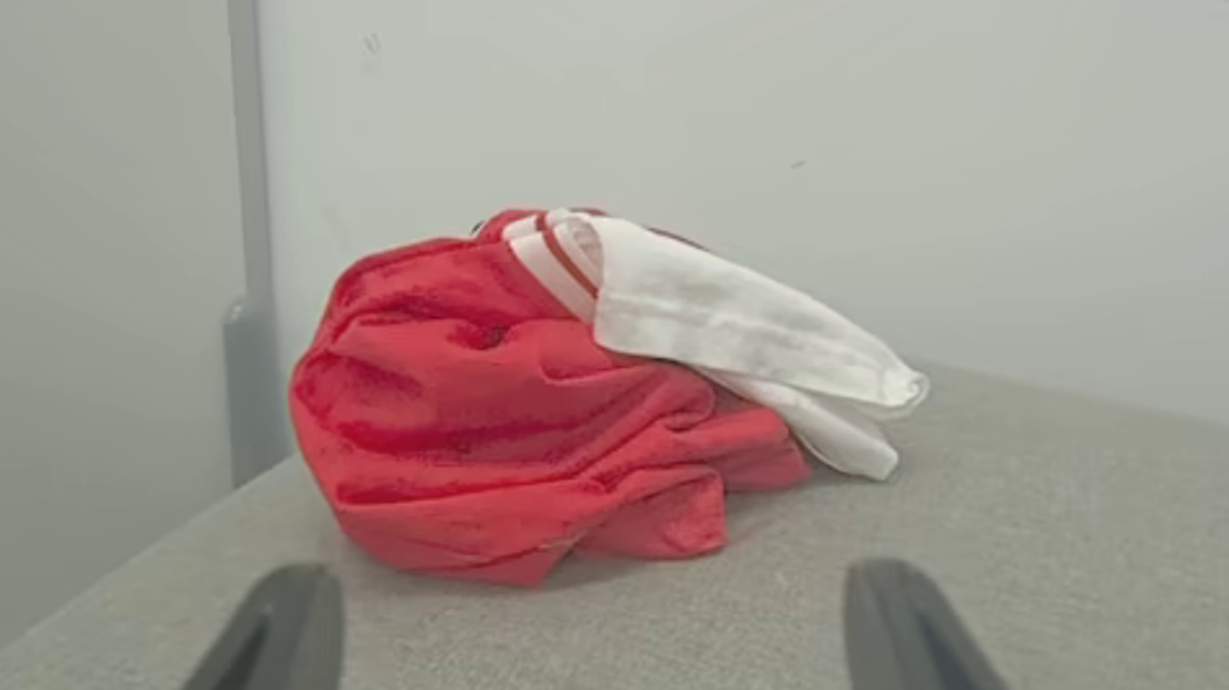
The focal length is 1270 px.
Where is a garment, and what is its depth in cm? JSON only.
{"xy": [512, 444], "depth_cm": 37.0}
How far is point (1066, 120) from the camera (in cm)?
67.8
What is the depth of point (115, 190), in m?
0.78
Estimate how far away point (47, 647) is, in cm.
37.4
